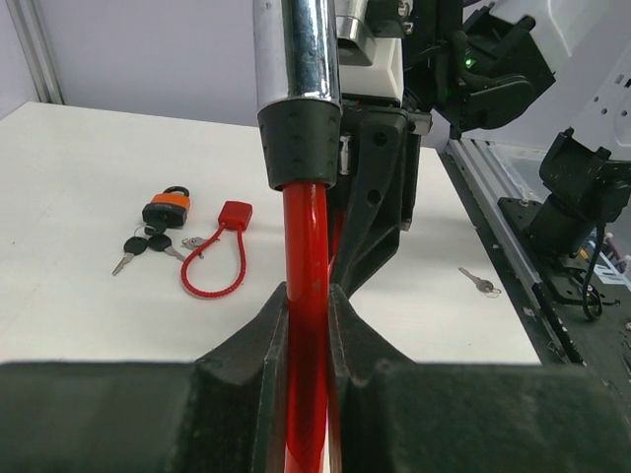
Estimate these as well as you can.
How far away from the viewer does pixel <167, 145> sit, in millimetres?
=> 576 mm.
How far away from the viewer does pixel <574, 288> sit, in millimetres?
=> 434 mm.
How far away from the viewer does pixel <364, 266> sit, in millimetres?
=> 250 mm.
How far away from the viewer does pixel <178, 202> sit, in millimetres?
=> 443 mm.
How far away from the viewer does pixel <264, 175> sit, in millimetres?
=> 545 mm.
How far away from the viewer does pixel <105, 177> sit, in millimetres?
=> 495 mm.
